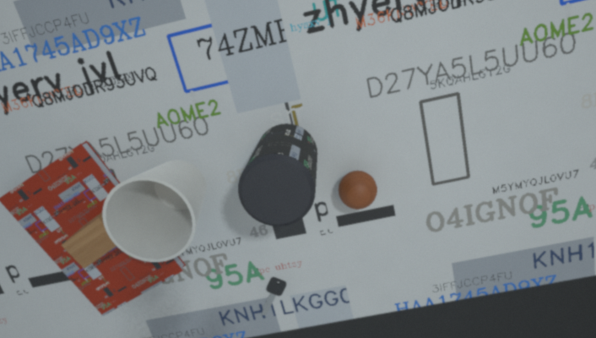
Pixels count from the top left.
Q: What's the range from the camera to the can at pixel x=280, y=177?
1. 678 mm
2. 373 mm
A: 2
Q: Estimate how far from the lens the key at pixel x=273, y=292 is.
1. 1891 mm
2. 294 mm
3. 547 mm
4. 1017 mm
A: 3
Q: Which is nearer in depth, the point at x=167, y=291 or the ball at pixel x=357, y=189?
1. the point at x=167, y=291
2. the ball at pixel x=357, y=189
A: 2
